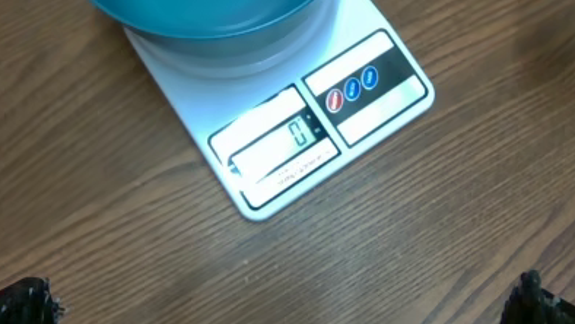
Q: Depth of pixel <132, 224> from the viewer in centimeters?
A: 31.0
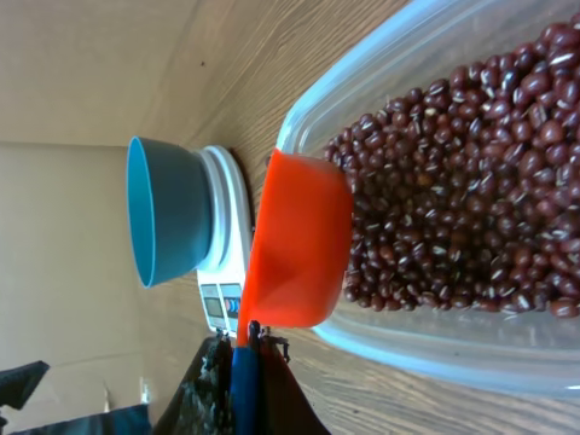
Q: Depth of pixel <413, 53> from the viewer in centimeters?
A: 14.1
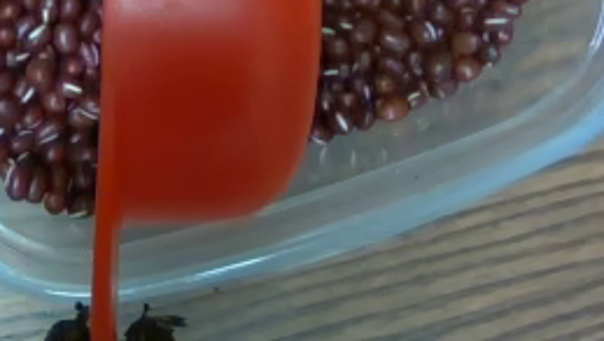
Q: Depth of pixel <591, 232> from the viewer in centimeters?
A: 25.0
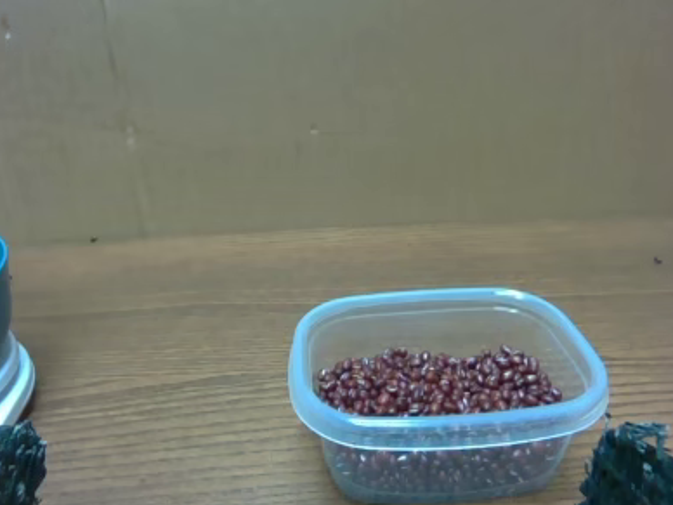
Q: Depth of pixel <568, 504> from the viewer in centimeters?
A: 29.9
